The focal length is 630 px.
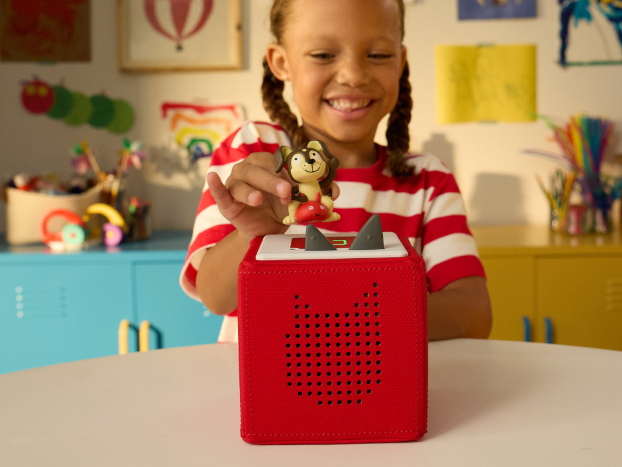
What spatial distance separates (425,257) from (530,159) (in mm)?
1161

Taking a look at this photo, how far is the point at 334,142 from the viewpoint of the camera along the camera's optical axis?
1.04 metres

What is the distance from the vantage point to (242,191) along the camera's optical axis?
58 cm

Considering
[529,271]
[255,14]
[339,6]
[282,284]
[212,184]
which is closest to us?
[282,284]

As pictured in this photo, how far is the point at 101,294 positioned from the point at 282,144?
0.79 m

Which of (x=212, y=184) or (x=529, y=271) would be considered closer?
(x=212, y=184)

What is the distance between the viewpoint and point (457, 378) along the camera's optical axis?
0.59m

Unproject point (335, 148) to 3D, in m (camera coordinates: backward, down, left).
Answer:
(-1.04, -0.14, -0.04)

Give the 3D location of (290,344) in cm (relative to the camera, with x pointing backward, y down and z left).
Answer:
(-46, 8, 1)

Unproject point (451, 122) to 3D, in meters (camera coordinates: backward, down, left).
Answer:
(-1.99, -0.35, -0.44)

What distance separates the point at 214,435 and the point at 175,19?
173 cm

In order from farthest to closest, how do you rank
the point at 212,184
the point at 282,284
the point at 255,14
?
the point at 255,14, the point at 212,184, the point at 282,284

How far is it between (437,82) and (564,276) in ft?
2.45

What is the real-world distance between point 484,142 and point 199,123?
900 mm

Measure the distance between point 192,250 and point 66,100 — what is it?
131 centimetres

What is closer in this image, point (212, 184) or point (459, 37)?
point (212, 184)

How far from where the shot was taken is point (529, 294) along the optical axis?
1.58m

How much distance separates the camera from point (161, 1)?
196 cm

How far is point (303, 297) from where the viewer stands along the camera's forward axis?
457 mm

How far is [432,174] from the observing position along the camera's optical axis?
3.44 ft

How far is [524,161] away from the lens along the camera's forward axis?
1.99 metres

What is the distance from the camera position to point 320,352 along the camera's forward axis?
1.53ft
